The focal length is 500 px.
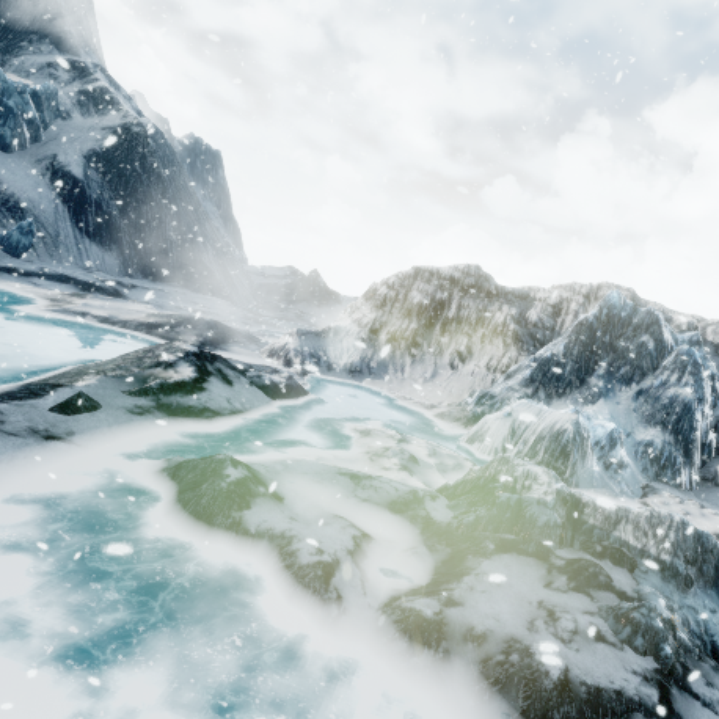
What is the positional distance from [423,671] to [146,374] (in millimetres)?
7774

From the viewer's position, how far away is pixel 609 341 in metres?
16.2

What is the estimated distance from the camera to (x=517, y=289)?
21.0 meters

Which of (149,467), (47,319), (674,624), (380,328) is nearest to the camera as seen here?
(674,624)

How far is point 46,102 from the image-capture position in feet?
115

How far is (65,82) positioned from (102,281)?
74.5 ft

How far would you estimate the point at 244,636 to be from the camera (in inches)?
178

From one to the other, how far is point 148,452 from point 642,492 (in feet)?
33.4

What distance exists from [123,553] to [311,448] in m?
4.32

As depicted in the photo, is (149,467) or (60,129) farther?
(60,129)

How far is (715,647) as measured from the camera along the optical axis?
4.75 m

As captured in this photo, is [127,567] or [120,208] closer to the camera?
[127,567]

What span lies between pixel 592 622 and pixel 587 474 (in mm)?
6753

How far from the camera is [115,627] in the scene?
4377 mm

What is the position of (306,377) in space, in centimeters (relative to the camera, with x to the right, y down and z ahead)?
(-155, 58, 1584)

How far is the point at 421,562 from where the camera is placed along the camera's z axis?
5.84 m

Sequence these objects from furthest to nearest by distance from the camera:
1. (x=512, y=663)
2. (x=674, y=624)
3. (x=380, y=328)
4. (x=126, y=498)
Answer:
(x=380, y=328) > (x=126, y=498) > (x=674, y=624) > (x=512, y=663)

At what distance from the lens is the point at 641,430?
43.0 feet

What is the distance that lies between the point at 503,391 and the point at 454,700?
468 inches

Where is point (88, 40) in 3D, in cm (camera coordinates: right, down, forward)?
(-2238, -2675, 4555)

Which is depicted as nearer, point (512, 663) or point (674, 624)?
point (512, 663)

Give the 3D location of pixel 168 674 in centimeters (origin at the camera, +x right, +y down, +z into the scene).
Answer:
(-144, 242, 399)

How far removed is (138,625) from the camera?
175 inches
